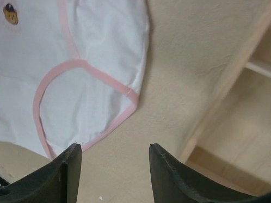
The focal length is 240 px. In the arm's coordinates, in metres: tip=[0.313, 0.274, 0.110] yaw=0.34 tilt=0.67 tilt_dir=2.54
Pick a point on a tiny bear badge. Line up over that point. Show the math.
Tiny bear badge: pixel (10, 14)
Spot straight below the gripper: (157, 106)
Error right in the image ≈ -0.173 m
Error up in the image ≈ 0.088 m
Image right, in the arm's axes = (cos(yaw), sin(yaw)) = (cos(0.34), sin(0.34)) = (0.943, 0.333)
Image up, in the arm's axes = (-sin(yaw), cos(yaw)) = (-0.333, 0.943)
Move = error right * image right + error up * image up = -0.173 * (0.943, 0.333) + 0.088 * (-0.333, 0.943) = (-0.192, 0.025) m
New position = tip + move = (0.313, 0.274) + (-0.192, 0.025) = (0.121, 0.299) m
Distance to move = sqrt((-0.192)^2 + 0.025^2) = 0.194 m
Already lined up (within 0.02 m)? 0.194 >= 0.02, so no
